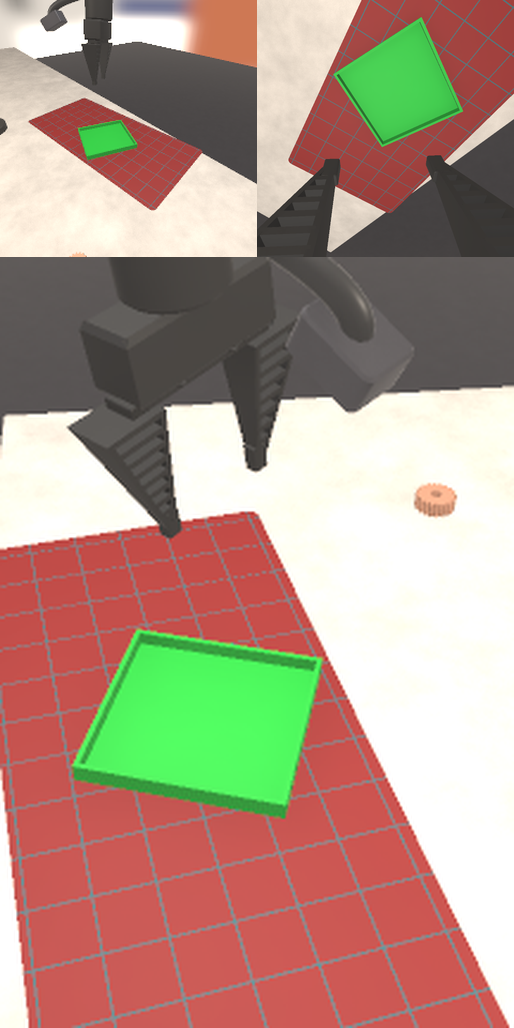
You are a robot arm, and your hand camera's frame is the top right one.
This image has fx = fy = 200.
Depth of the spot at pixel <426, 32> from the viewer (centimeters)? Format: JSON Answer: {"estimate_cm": 23.5}
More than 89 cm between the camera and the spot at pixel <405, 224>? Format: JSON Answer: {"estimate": true}
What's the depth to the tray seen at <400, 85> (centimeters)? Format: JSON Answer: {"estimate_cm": 27.5}
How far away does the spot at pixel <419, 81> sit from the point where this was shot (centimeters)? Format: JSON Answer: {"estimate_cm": 27.1}
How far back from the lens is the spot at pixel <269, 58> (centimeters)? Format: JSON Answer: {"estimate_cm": 27.0}
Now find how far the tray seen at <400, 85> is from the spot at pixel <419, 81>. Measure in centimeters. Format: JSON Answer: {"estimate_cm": 2.6}
